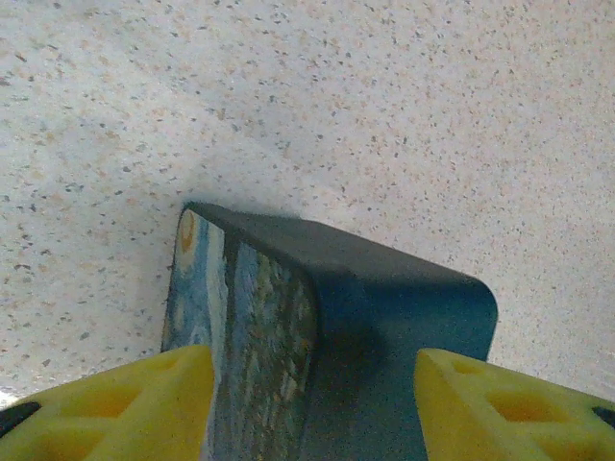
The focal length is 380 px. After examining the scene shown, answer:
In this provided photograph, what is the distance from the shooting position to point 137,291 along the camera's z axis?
0.606 ft

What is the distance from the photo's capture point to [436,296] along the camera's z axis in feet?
0.370

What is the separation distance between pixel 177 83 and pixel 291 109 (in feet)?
0.200

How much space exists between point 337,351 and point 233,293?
0.160ft

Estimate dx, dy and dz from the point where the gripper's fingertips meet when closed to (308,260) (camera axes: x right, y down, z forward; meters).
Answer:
(-0.001, -0.026, 0.007)

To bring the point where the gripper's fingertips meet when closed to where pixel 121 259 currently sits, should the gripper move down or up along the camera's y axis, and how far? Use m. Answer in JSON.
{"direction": "up", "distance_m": 0.020}

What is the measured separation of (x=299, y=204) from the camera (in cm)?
22.0

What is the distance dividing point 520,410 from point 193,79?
0.178m

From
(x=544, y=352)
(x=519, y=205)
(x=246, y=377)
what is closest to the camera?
(x=246, y=377)

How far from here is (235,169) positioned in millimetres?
197

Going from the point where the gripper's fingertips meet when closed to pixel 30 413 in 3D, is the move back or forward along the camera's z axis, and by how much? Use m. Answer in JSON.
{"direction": "back", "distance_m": 0.032}

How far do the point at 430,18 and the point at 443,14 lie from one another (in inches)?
0.46

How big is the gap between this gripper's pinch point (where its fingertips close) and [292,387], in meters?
0.007

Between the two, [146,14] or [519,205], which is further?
[519,205]

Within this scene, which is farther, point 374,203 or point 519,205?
point 519,205

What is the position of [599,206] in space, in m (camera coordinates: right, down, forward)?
(0.323, -0.026, 0.409)

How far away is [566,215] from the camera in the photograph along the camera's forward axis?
1.239 feet

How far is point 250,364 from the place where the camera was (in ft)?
0.368

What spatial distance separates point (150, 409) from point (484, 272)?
32.1 cm

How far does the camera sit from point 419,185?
0.266 m

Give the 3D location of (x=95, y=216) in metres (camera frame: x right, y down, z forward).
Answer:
(-0.096, -0.006, 0.169)

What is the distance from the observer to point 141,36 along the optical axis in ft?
0.535

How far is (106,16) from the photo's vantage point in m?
0.155

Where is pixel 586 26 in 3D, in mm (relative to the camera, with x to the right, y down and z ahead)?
(246, -179, 327)

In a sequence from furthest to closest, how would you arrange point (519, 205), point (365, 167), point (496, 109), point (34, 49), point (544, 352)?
point (544, 352) → point (519, 205) → point (496, 109) → point (365, 167) → point (34, 49)

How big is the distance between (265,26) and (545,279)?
0.365 m

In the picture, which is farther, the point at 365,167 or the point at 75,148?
the point at 365,167
